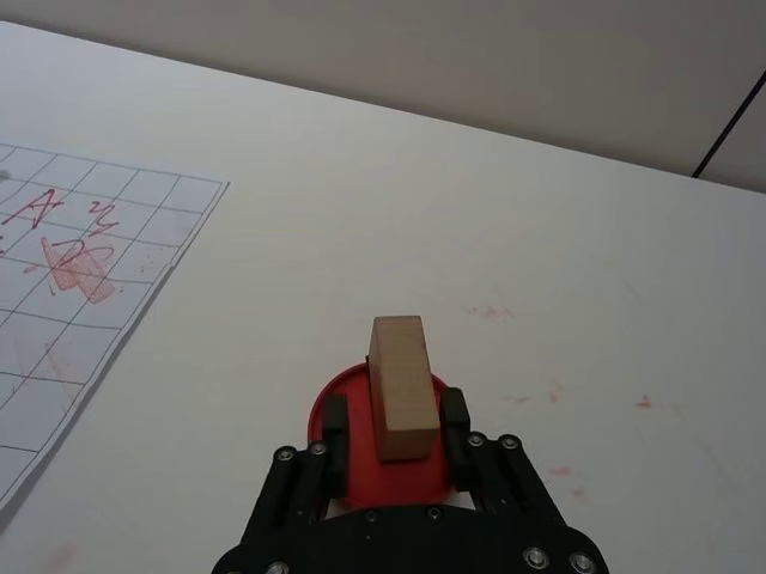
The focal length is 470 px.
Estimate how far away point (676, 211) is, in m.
0.322
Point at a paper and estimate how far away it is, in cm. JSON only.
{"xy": [72, 347], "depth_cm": 21.1}
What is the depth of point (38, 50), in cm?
36.5
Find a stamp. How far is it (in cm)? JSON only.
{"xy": [397, 377], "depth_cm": 16.5}
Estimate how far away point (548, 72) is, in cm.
32.6
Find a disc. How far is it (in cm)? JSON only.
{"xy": [383, 480], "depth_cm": 16.4}
